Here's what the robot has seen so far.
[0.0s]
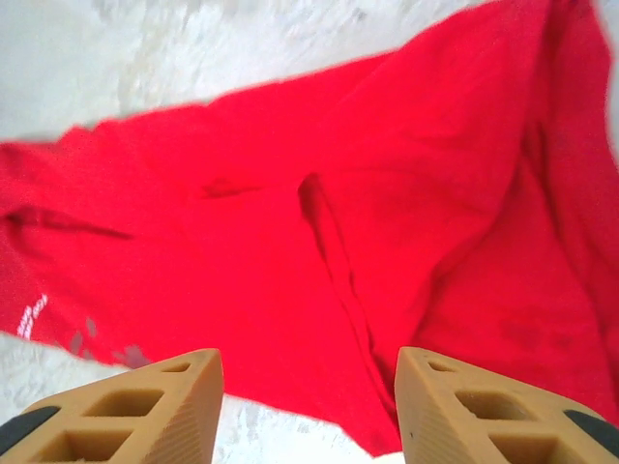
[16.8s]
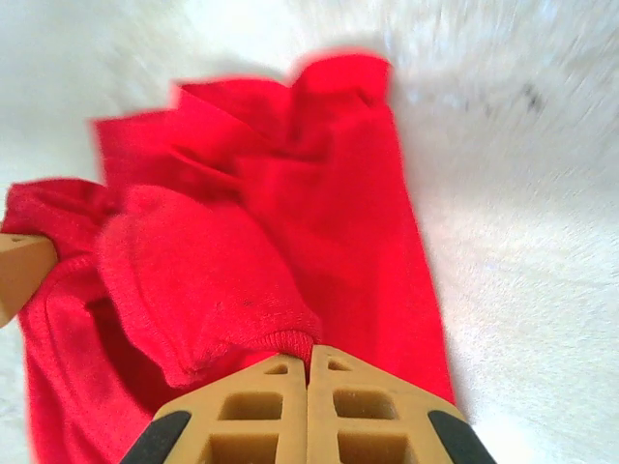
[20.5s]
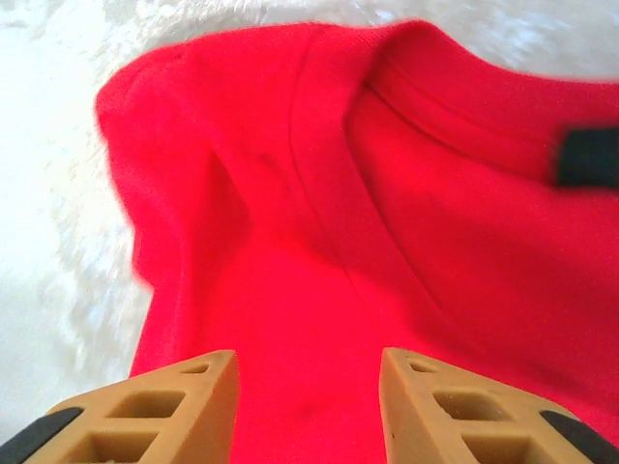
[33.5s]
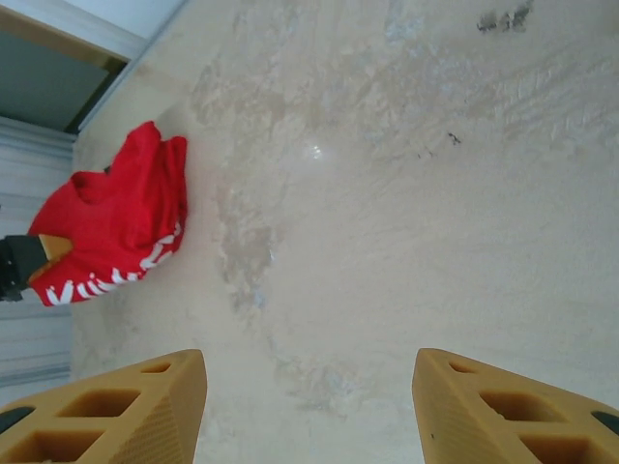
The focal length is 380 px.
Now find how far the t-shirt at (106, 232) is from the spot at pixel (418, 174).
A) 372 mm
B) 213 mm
A
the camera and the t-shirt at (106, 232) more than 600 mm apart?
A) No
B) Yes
A
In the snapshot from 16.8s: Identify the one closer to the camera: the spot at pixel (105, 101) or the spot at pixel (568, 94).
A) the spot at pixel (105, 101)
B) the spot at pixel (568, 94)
B
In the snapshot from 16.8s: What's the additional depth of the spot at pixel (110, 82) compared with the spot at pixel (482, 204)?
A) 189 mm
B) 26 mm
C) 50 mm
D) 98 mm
D
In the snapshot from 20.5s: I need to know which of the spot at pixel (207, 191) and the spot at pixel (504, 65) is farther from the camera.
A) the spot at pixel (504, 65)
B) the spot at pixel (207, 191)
B
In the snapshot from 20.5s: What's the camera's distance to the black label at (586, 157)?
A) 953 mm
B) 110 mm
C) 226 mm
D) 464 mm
B
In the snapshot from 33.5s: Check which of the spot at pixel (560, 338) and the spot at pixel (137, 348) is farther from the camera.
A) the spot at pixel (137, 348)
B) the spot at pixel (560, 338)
A
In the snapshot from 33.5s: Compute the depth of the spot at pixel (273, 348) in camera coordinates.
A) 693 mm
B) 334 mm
B
